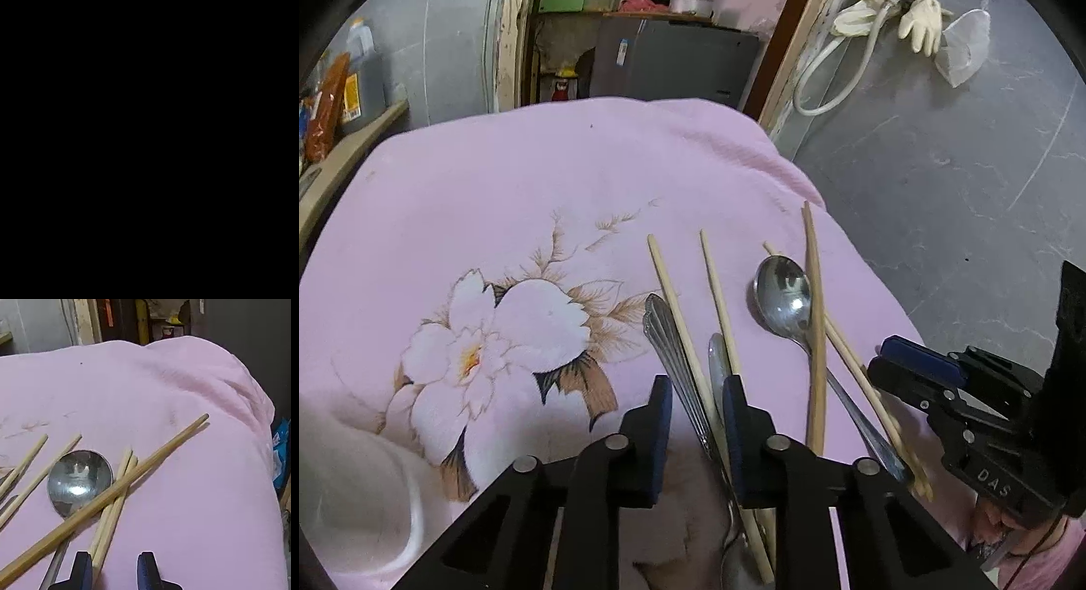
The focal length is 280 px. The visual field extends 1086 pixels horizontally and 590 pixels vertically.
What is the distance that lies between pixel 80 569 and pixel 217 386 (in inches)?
8.44

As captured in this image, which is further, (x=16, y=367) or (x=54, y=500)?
(x=16, y=367)

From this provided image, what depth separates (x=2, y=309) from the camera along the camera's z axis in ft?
2.229

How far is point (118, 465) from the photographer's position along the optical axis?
197 mm

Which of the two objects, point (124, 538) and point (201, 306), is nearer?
point (124, 538)

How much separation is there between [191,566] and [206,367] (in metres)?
0.231

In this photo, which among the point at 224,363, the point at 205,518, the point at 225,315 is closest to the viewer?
the point at 205,518

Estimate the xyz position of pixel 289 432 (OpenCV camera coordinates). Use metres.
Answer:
(0.596, -0.068, 1.043)

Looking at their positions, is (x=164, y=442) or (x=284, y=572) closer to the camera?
(x=284, y=572)

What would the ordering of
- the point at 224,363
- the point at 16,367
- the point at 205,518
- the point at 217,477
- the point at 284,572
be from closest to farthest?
1. the point at 284,572
2. the point at 205,518
3. the point at 217,477
4. the point at 224,363
5. the point at 16,367

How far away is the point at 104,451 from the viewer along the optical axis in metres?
0.211

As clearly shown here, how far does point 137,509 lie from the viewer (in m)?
0.161

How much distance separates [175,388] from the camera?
0.277 meters

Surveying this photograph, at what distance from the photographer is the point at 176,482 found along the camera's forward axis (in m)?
0.176

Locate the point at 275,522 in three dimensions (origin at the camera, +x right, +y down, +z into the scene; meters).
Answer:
(0.080, 0.043, 0.151)

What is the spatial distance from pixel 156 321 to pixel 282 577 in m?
1.933

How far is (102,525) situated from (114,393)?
0.541ft

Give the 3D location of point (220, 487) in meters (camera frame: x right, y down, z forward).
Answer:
(0.048, 0.026, 0.170)

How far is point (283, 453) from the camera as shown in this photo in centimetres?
103.4

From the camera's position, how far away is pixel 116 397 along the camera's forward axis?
10.89 inches

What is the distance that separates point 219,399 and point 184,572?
170 millimetres

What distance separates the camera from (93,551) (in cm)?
13.5

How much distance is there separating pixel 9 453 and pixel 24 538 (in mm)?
97
